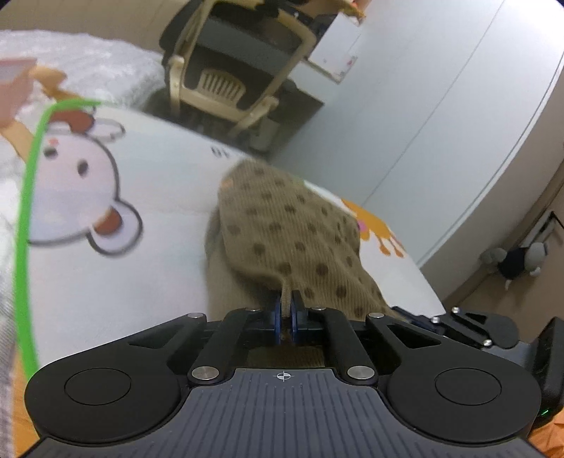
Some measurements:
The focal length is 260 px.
**Is there a tan ribbed garment in this image?**
yes

**Depth of the white cartoon-printed table @ x=123, y=288 from the viewer?**
about 16.0cm

**Where in the image can you see the chair?**
x=229, y=77

